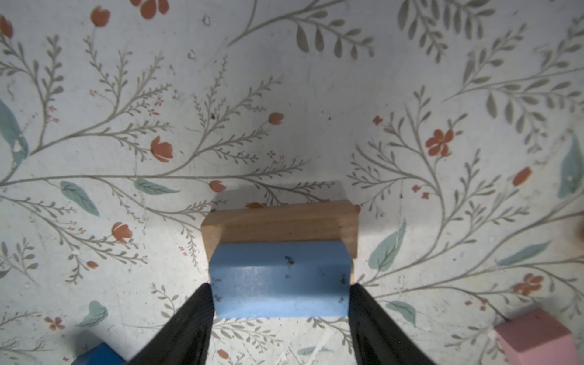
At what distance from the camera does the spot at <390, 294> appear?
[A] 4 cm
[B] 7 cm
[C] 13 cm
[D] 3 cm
C
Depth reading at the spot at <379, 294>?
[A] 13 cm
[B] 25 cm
A
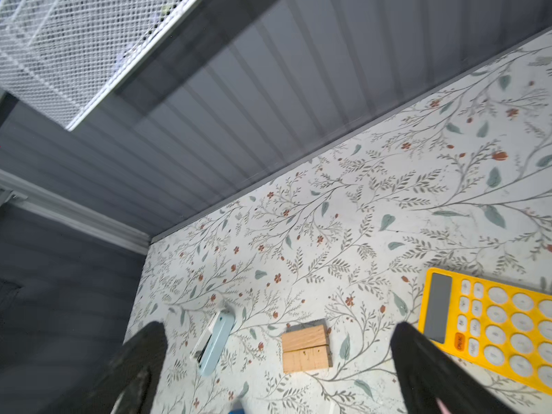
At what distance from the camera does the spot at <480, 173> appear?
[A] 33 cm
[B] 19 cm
A
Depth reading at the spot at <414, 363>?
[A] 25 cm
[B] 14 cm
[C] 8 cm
C
